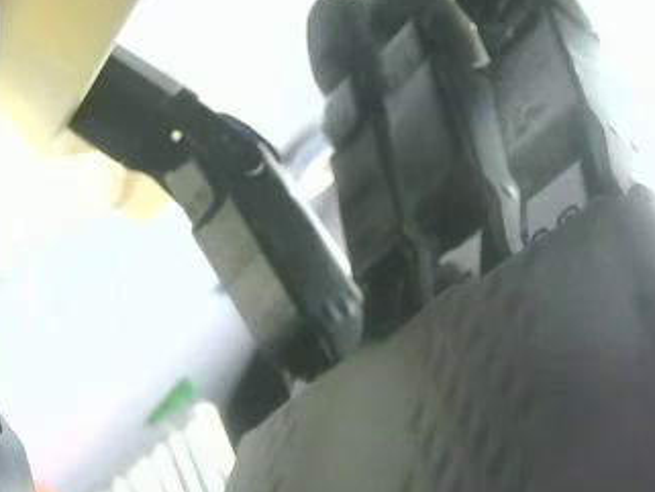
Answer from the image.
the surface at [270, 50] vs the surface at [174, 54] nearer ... surface at [174, 54]
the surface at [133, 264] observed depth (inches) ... 13.4
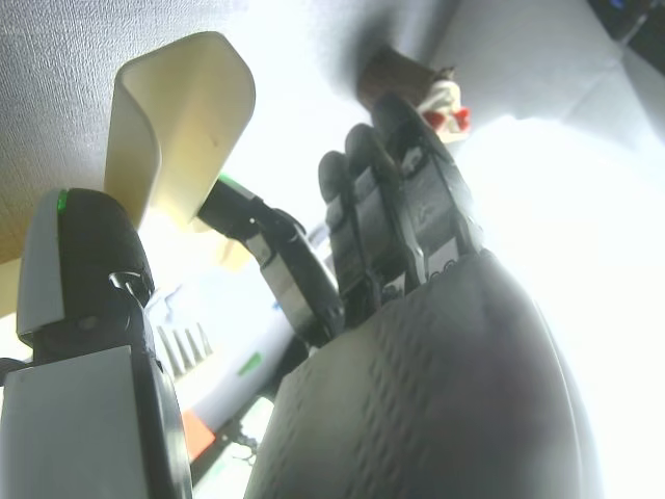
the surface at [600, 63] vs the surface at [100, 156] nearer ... surface at [100, 156]
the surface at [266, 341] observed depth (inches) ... 22.4
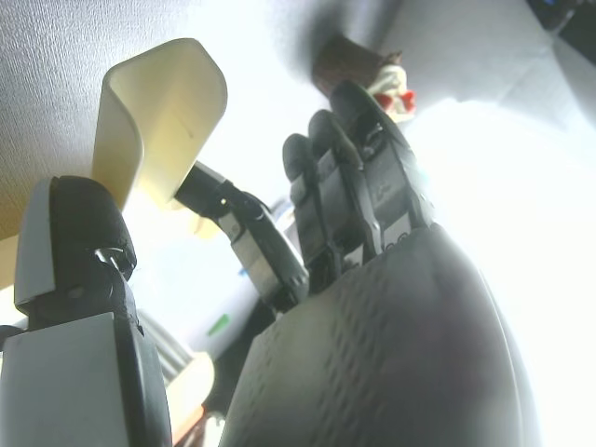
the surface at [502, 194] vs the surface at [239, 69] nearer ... surface at [239, 69]
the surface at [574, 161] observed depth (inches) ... 9.9
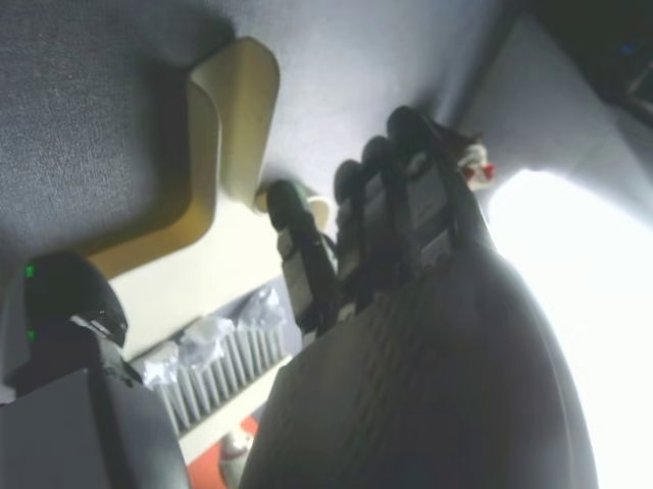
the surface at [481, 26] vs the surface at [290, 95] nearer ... surface at [290, 95]
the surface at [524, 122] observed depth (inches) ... 13.2
